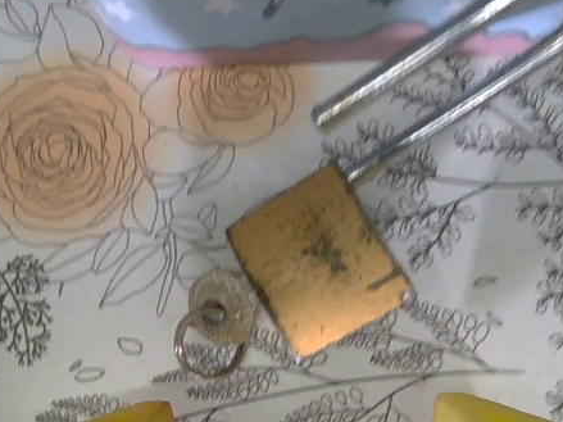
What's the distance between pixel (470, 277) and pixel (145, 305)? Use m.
0.069

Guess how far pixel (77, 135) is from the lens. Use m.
0.114

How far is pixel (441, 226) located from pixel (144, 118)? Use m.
0.070

